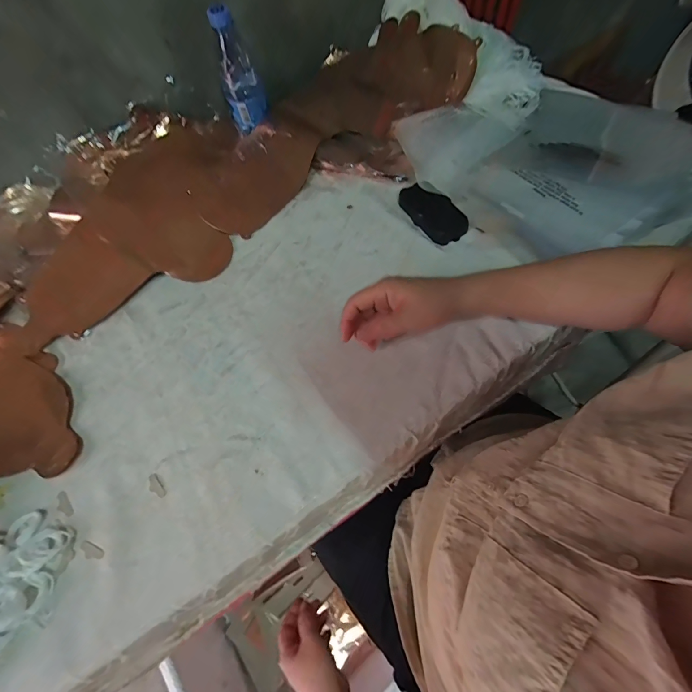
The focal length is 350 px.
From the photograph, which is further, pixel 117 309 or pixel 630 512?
pixel 117 309

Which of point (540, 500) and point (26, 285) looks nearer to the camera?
point (540, 500)

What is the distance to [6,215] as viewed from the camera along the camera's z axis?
506mm

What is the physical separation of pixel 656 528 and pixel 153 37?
750mm

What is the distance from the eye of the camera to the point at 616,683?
17.0 cm

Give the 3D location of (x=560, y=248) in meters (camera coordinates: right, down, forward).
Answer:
(0.250, -0.113, 0.413)

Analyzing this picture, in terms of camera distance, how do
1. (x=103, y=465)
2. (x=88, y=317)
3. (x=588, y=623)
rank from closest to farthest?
(x=588, y=623) < (x=103, y=465) < (x=88, y=317)

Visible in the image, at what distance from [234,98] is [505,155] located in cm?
42.2

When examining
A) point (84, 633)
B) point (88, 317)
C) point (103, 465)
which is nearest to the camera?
point (84, 633)

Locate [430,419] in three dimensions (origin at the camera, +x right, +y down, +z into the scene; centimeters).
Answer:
(8.3, 7.1, 34.6)

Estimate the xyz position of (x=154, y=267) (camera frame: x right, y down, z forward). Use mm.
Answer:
(-252, -103, 468)

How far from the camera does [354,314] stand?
0.354 meters

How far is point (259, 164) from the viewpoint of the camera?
1.769 ft

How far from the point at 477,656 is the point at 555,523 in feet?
0.314

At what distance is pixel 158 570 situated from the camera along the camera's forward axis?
0.301 metres

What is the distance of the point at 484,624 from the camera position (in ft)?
0.741

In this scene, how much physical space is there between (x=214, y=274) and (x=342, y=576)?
46.6cm

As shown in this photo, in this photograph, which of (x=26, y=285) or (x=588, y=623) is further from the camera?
(x=26, y=285)

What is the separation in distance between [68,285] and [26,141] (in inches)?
9.18

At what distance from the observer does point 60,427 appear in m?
0.376

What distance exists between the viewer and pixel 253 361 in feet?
1.318

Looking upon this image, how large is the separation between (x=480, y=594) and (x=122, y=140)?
720 mm

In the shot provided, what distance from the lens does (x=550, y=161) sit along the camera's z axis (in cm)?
45.0
